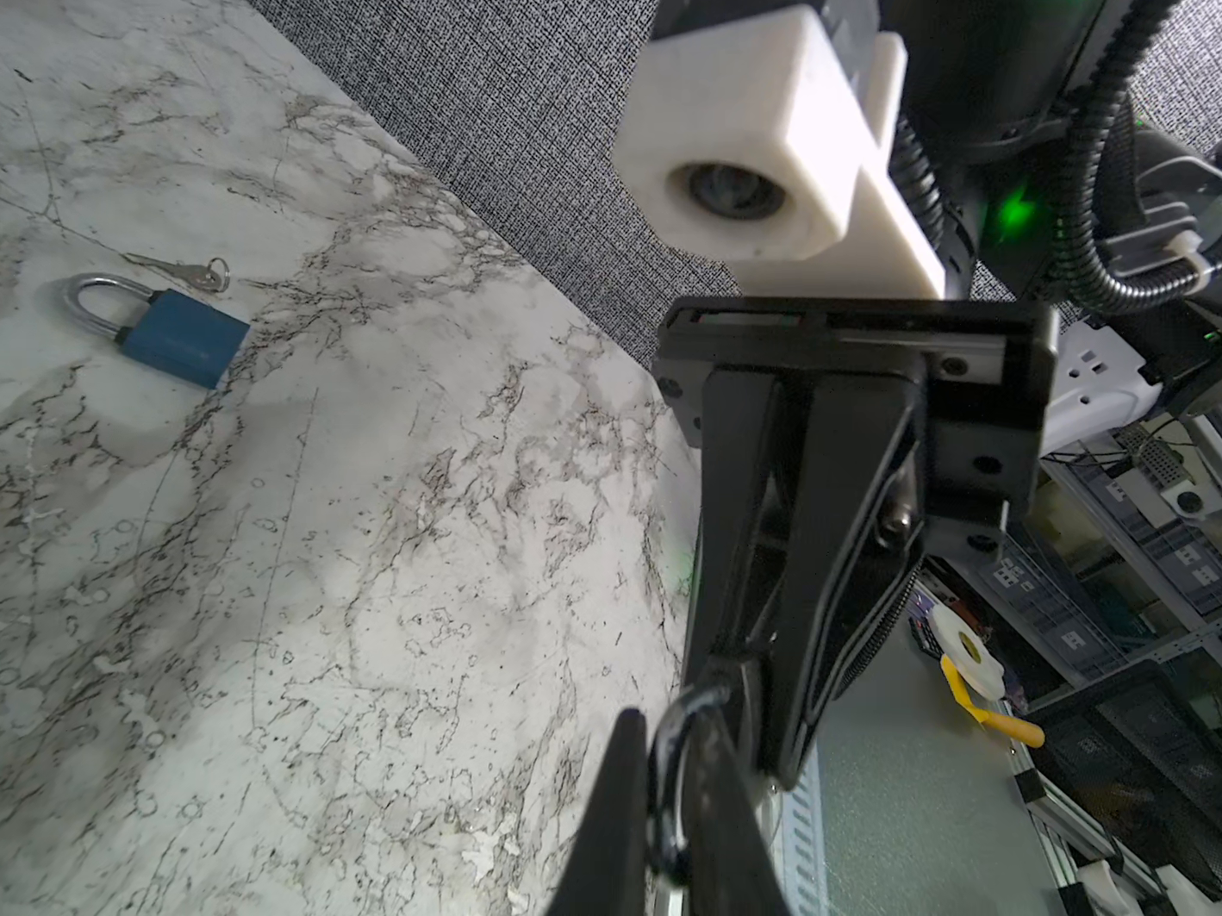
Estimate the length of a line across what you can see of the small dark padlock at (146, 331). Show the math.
Actual size ≈ 3.7 cm
Opposite edges: (136, 359), (163, 290)
Size in pixels = √((163 − 136)² + (359 − 290)²) = 74 px
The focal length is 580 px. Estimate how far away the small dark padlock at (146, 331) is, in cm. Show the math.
Depth = focal length × actual size / size in pixels = 580 × 3.7 / 74 = 29.0 cm
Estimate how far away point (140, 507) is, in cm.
24.3
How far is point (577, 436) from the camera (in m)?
0.496
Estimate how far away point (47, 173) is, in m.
0.307
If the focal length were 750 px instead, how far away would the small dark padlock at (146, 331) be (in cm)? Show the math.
Depth = focal length × actual size / size in pixels = 750 × 3.7 / 74 = 37.5 cm
